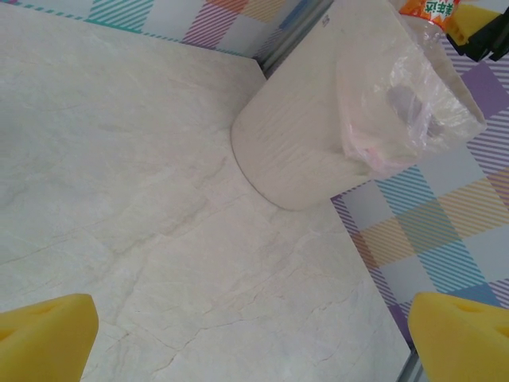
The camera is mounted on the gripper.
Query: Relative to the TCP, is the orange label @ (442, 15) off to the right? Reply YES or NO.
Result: YES
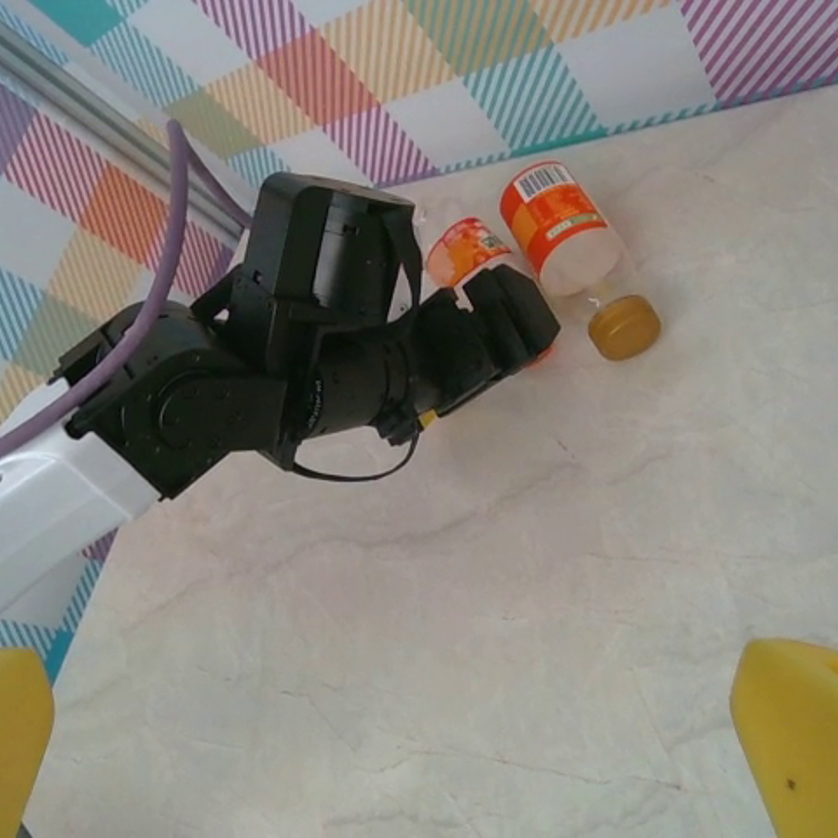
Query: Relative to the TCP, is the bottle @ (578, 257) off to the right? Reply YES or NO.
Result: YES
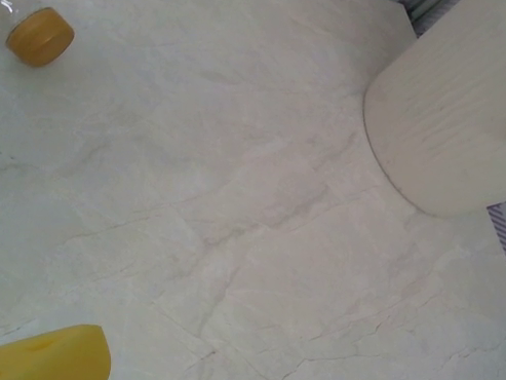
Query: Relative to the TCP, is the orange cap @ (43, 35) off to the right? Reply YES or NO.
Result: NO
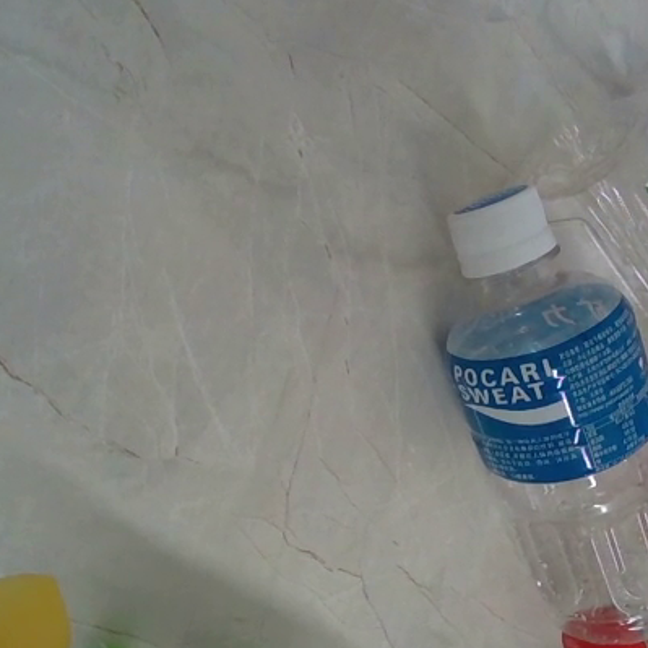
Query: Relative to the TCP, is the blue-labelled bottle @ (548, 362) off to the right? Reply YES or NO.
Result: YES
